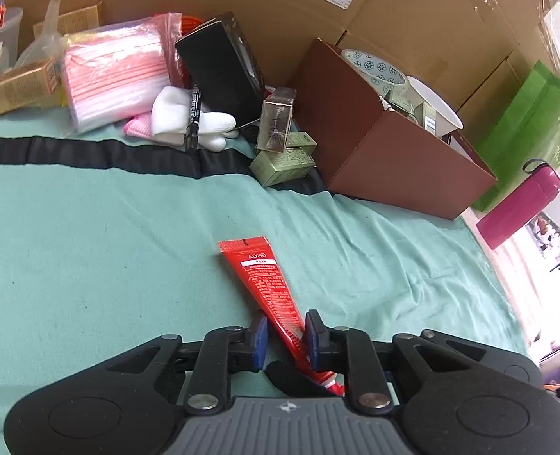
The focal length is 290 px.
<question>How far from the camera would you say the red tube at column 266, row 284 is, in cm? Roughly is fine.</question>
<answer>15 centimeters</answer>
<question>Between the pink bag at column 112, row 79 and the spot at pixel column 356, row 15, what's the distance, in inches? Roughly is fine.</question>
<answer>11 inches</answer>
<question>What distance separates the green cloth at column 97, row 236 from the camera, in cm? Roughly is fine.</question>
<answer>14 centimeters</answer>
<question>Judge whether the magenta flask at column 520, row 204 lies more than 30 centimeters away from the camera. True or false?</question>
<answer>true</answer>
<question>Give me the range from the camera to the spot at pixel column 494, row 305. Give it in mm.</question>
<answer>314 millimeters</answer>
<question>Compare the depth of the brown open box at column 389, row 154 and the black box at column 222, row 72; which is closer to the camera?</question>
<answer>the black box</answer>
